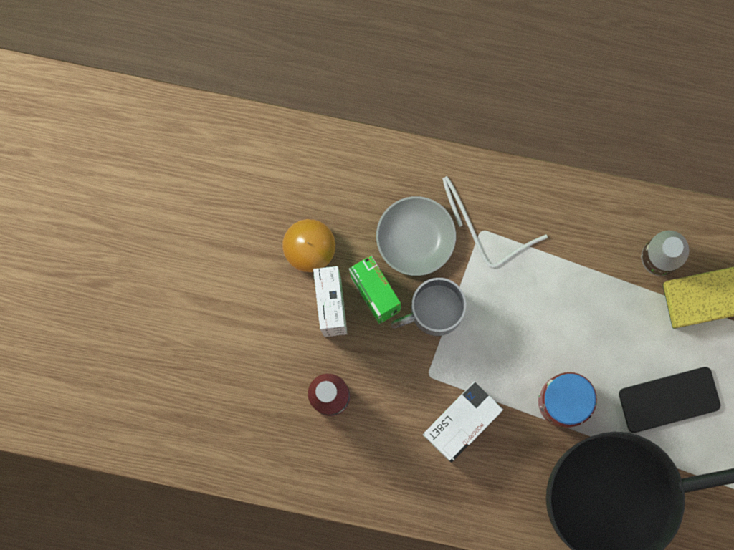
Question: Estimate the camera's range to the bowl at (416, 235). A rough figure will do.
Answer: It's roughly 3.4 meters from the lens.

Question: Distance of the box at (462, 422) from the lens? A rough figure will do.
Answer: 3.3 meters or so.

Question: What distance is the pot at (620, 493) from the camera at? A rough figure will do.
Answer: Roughly 3.4 meters from the viewpoint.

Question: Can you tell how far the bottle at (329, 394) is from the camera? A rough figure will do.
Answer: Roughly 3.2 meters from the viewpoint.

Question: Looking at this photo, what's the depth of pixel (641, 397)? A rough figure will do.
Answer: 3.4 meters.

Question: Depth of pixel (434, 330) from the viewer? A rough figure will do.
Answer: About 3.3 meters.

